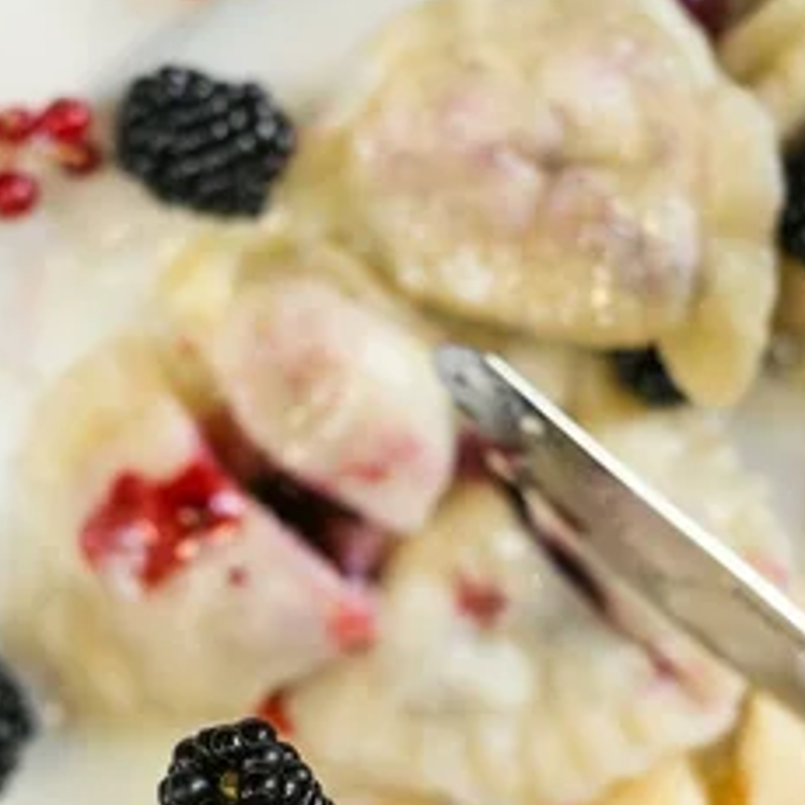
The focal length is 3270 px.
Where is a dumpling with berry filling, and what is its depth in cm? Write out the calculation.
Position in the image: (533, 649)
Opposite edges: (334, 775), (764, 502)
Size in the image = sqrt((764 - 334)**2 + (775 - 502)**2) = 509 px
True size ~ 7.6 cm
Depth = focal length * true size / size in the image = 3270 * 7.6 / 509 = 48.8 cm
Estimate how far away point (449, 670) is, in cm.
49.0
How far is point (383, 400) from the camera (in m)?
0.480
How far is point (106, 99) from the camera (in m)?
0.473
